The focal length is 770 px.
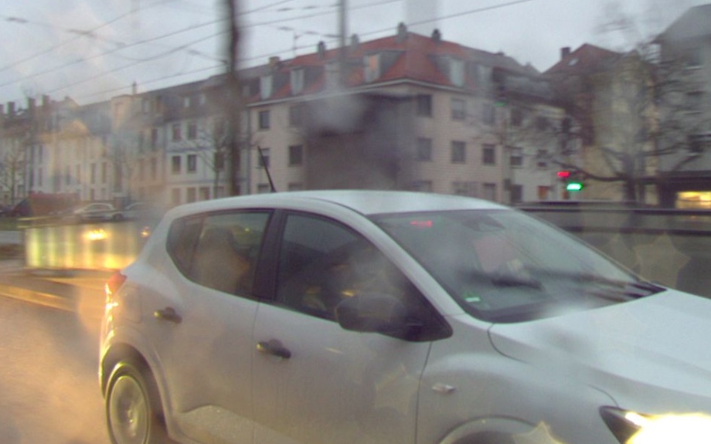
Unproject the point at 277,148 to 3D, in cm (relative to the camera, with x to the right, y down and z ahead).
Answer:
(-623, -587, 6350)

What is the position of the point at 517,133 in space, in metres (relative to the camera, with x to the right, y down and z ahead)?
(7.39, -3.88, 34.21)

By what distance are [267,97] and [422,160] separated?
59012 mm

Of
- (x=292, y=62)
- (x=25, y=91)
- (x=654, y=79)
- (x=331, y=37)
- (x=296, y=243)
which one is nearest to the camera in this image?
(x=296, y=243)

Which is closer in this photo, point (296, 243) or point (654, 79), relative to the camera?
point (296, 243)

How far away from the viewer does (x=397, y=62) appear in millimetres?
55601

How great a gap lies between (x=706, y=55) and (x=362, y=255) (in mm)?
46308

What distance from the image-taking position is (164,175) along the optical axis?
7754 centimetres

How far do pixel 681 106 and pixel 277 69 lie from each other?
4081 centimetres

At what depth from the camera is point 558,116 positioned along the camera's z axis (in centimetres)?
3141

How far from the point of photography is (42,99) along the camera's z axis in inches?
1820

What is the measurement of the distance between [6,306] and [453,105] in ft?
157

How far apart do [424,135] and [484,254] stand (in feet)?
9.45

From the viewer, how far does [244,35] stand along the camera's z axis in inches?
405

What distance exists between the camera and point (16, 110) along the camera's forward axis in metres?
46.0

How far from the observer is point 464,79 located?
5848cm

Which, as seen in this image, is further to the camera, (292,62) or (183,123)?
(183,123)

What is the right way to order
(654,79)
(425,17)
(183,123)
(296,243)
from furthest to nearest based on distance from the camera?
1. (183,123)
2. (654,79)
3. (425,17)
4. (296,243)

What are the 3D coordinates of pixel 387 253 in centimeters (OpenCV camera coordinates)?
(18, 16, 408)

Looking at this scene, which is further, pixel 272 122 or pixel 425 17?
pixel 272 122

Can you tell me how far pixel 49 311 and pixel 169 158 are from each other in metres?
67.9

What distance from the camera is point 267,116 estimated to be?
6770cm

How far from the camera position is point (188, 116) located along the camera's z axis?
72.9 m
